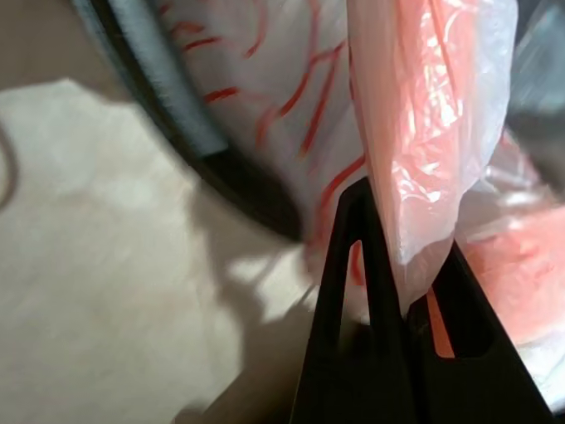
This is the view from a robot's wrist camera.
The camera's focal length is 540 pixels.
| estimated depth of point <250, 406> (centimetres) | 61.4 |
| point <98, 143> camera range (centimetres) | 43.4 |
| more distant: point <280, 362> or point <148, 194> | point <280, 362> |
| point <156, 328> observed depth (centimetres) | 52.3 |
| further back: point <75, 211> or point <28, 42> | point <75, 211> |
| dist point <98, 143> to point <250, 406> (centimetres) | 34.5 |
